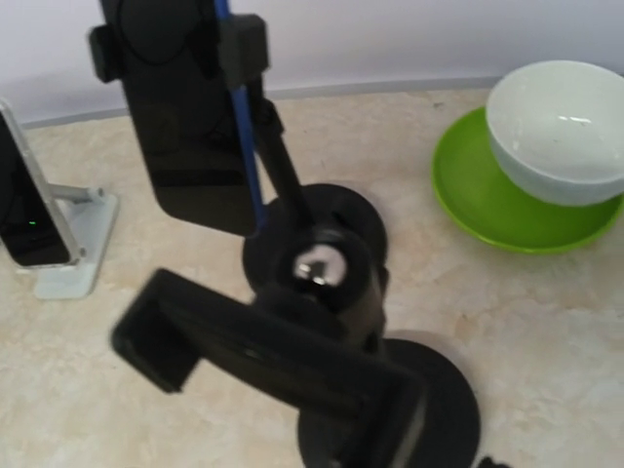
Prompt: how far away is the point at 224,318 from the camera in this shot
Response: 4.3 in from the camera.

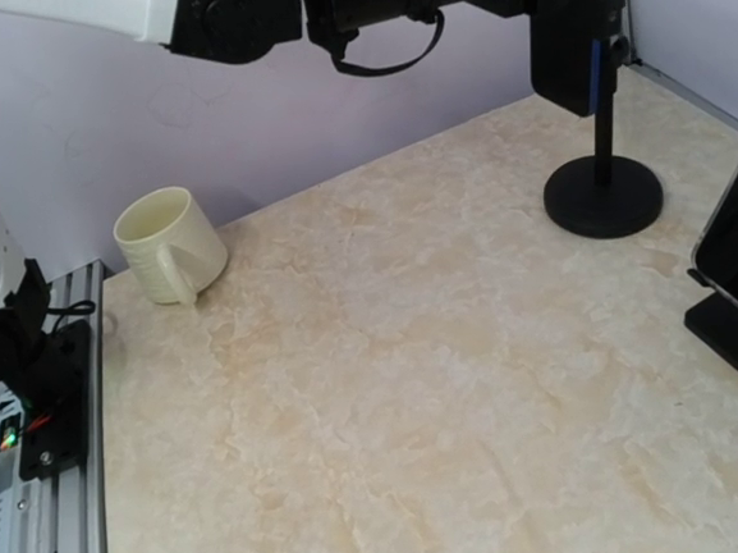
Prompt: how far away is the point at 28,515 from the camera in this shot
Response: 20.1 in from the camera.

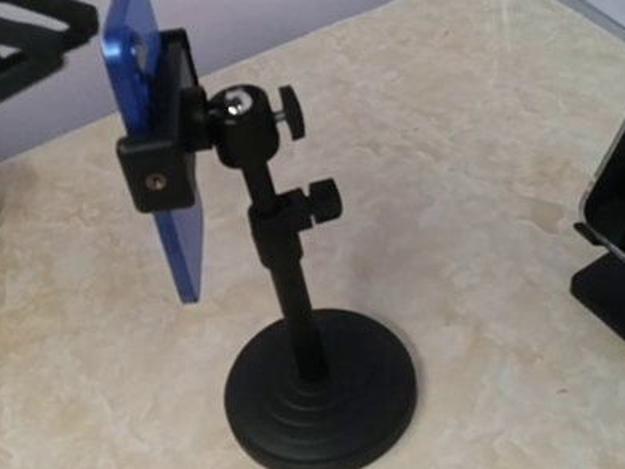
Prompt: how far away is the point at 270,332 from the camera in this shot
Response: 19.5 in from the camera.

